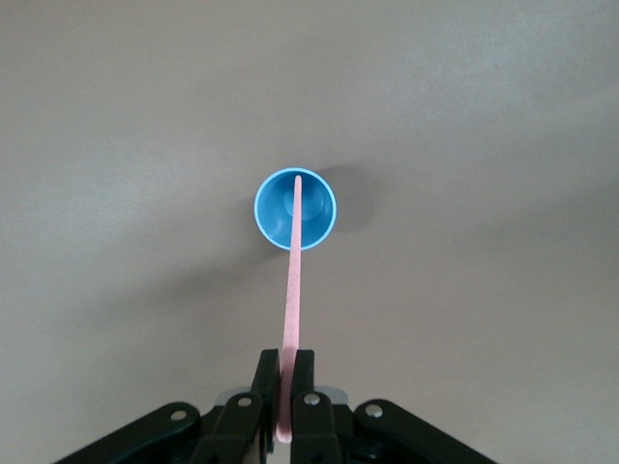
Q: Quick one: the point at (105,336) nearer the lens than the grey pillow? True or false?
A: not visible
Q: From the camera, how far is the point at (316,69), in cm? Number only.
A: 43.1
